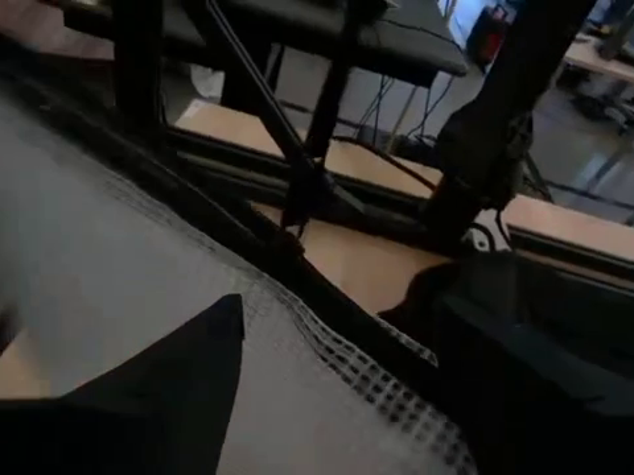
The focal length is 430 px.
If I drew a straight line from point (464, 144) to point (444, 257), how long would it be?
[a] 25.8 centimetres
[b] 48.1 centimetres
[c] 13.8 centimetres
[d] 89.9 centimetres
c
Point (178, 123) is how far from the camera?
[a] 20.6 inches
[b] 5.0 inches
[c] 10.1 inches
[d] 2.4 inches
a
